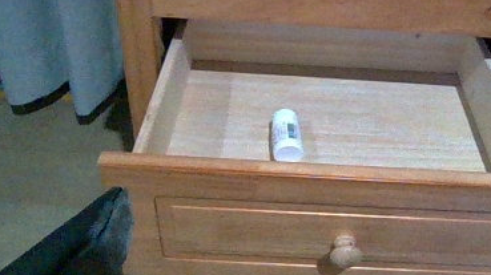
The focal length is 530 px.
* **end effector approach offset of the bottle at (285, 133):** 14.1 in
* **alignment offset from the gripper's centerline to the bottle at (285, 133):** 0.6 in left; 8.7 in down
